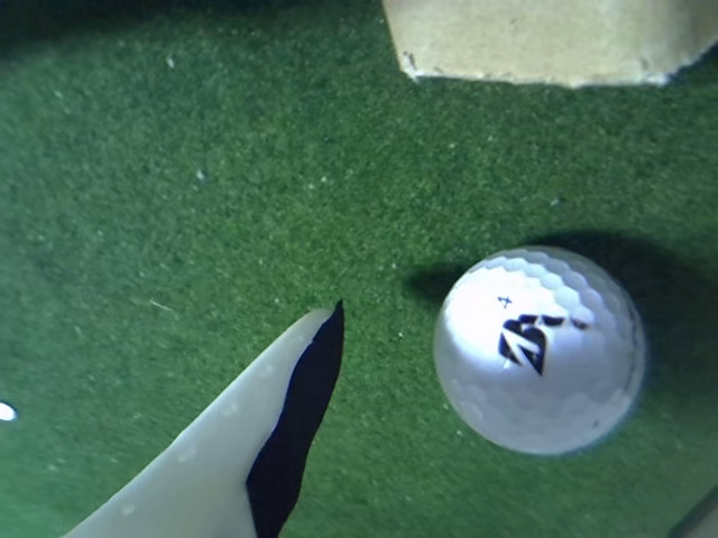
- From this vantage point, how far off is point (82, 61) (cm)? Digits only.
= 9.8
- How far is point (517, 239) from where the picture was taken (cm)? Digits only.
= 11.9
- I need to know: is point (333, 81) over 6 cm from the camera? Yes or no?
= yes
